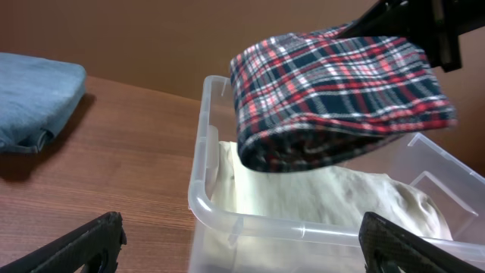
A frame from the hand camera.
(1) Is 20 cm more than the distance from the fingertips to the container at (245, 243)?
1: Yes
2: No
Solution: 1
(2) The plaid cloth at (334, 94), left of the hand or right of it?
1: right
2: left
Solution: 1
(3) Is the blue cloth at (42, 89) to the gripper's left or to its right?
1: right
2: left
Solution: 2
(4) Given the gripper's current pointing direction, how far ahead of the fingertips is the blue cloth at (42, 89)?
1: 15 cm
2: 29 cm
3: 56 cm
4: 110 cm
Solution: 2
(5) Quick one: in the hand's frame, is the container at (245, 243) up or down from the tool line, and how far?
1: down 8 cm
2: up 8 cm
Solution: 1
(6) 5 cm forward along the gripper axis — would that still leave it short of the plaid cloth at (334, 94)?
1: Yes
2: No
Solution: 1
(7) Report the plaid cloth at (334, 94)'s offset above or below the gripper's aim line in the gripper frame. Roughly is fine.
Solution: up 2 cm
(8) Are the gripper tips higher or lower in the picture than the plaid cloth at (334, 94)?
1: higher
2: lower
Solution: 2
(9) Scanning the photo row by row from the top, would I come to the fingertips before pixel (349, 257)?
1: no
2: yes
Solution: 2
